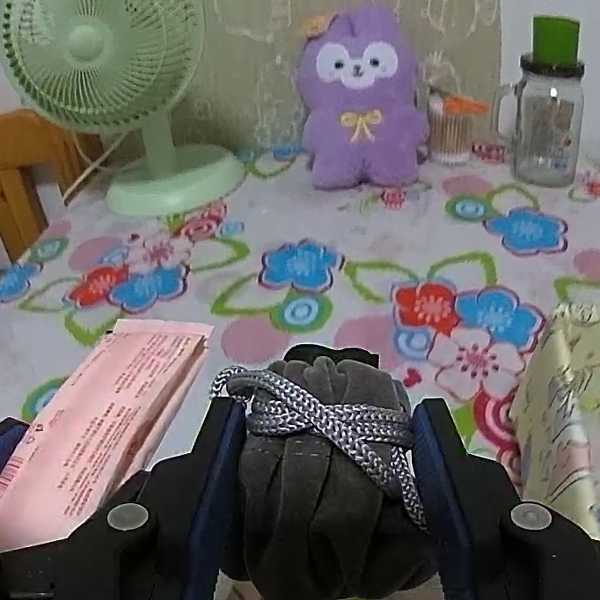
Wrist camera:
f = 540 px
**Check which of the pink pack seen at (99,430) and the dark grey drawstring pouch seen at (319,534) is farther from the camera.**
the pink pack

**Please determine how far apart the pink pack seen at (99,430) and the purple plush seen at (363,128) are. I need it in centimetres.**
49.4 cm

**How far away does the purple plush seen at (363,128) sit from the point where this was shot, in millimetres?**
566 mm

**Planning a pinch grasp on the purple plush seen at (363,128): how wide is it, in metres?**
0.124 m

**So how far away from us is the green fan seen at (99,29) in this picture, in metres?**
0.423 m

